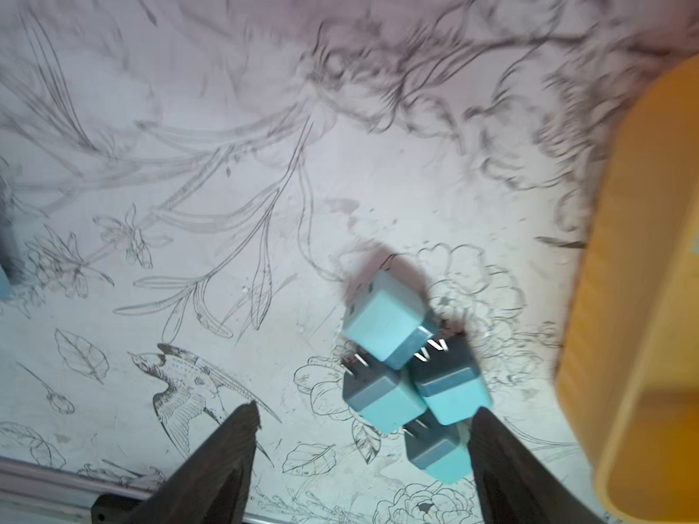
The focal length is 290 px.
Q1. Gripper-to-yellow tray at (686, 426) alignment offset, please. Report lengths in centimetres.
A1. 23 right, 11 down

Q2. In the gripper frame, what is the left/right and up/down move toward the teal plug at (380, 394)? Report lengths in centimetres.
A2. 1 right, 7 down

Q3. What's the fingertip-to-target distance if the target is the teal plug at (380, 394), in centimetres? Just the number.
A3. 10

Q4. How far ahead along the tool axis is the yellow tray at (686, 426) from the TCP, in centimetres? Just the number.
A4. 8

